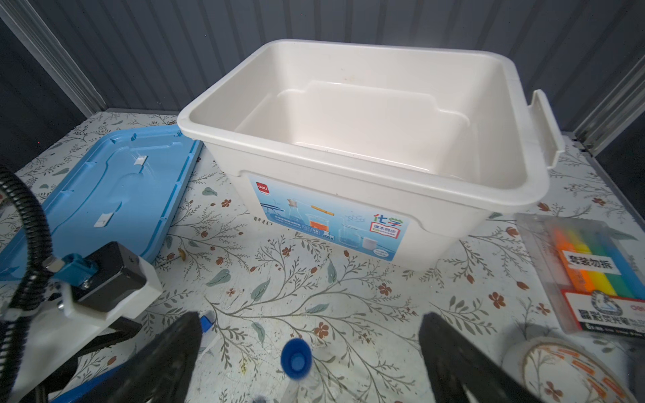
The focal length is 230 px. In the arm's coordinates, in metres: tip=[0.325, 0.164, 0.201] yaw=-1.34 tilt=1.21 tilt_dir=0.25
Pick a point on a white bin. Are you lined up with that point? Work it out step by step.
White bin: pixel (377, 146)
Where the gripper would land if lowered straight down: (311, 341)
Error right in the picture ~ 0.115 m
Error up in the picture ~ 0.305 m
Picture right, in the arm's axes = (cos(yaw), sin(yaw)) = (cos(-1.34), sin(-1.34)) = (0.229, -0.973)
Picture up, in the arm's axes = (-sin(yaw), cos(yaw)) = (0.973, 0.229)
Move = error right * picture right + error up * picture up = 0.115 * (0.229, -0.973) + 0.305 * (0.973, 0.229) = (0.323, -0.042) m
New position = tip + move = (0.325, 0.164) + (0.323, -0.042) = (0.648, 0.122) m
Distance to move = sqrt(0.323**2 + (-0.042)**2) = 0.326 m
Lined up (within 0.02 m)? 0.326 >= 0.02, so no
